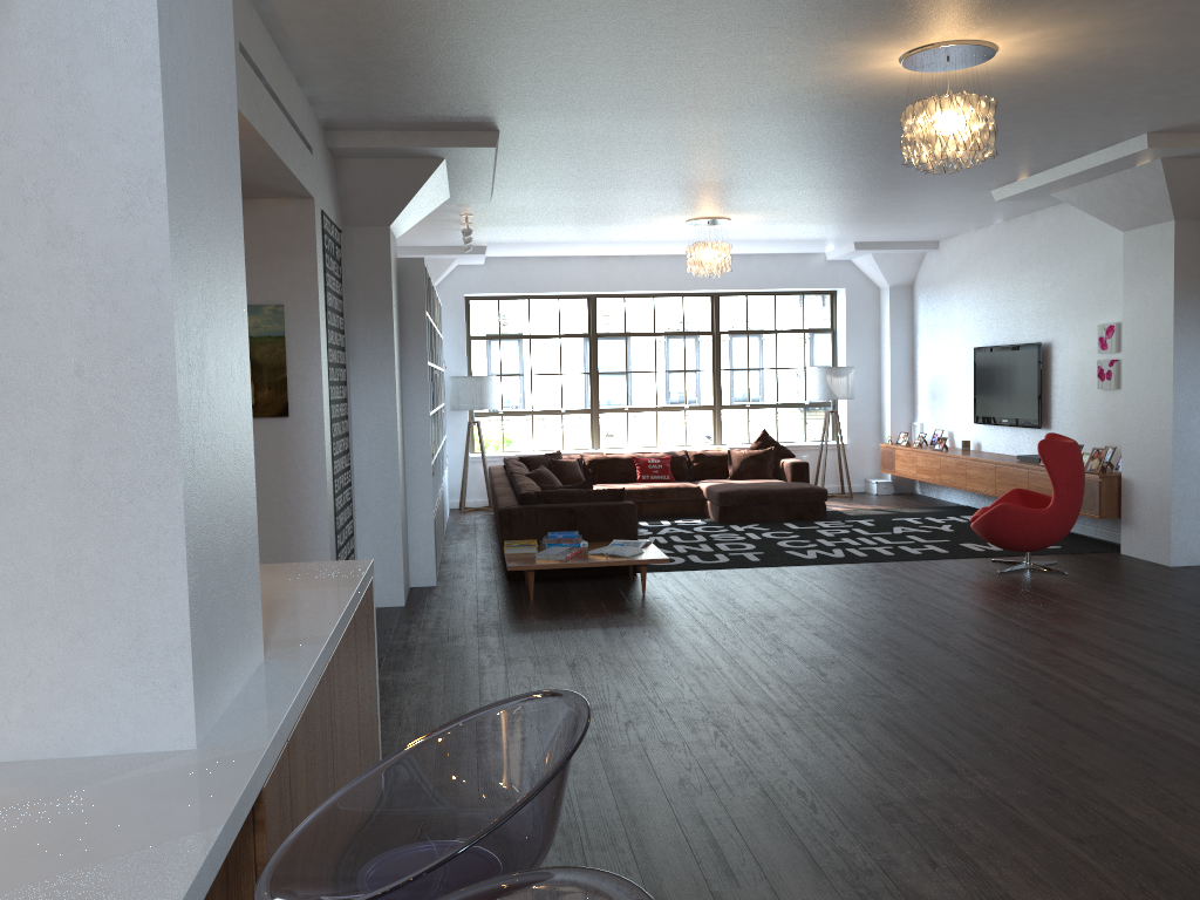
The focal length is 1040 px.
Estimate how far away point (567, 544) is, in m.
7.663
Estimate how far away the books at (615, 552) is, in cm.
731.4
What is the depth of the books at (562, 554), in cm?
727.5
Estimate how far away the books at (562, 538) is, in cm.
768.3
